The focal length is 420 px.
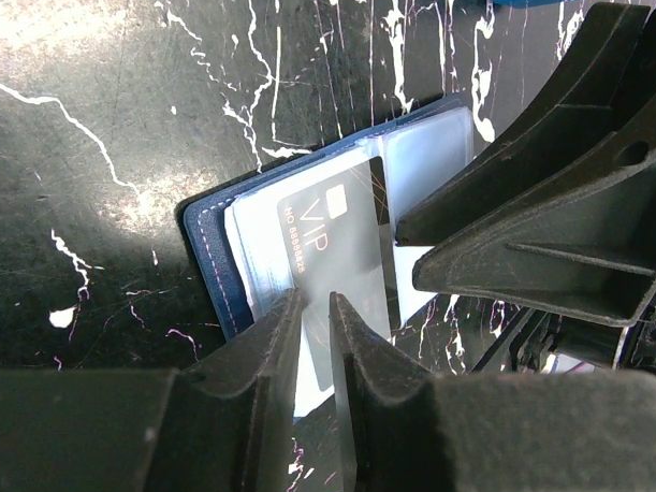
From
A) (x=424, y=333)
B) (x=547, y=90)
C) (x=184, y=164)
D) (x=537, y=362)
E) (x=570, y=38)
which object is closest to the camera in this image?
(x=184, y=164)

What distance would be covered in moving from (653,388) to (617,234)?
5.62 inches

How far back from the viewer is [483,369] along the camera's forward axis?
0.337 metres

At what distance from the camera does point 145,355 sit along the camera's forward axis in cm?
12.7

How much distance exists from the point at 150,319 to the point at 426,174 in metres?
0.135

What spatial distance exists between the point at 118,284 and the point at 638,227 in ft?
0.568

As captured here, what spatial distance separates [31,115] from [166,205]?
39mm

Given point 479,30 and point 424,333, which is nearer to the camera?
point 479,30

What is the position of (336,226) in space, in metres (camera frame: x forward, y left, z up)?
(0.158, -0.003, 0.007)

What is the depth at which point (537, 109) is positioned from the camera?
0.172 m

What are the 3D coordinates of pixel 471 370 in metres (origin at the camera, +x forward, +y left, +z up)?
(0.319, -0.109, -0.094)

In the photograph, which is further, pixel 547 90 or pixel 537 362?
pixel 537 362

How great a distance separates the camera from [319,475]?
206mm

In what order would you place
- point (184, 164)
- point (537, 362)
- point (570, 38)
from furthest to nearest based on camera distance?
point (537, 362) > point (570, 38) > point (184, 164)

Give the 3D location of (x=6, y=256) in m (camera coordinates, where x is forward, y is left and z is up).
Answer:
(0.097, 0.076, -0.002)

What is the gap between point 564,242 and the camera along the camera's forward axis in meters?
0.154

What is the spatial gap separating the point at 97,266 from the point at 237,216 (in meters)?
0.041

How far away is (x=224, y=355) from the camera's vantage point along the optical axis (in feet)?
0.282

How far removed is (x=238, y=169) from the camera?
13.7 centimetres

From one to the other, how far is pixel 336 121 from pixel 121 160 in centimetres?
8.3

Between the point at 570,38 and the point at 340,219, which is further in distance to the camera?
the point at 570,38

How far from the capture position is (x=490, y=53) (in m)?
0.237

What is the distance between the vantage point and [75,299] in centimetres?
11.0
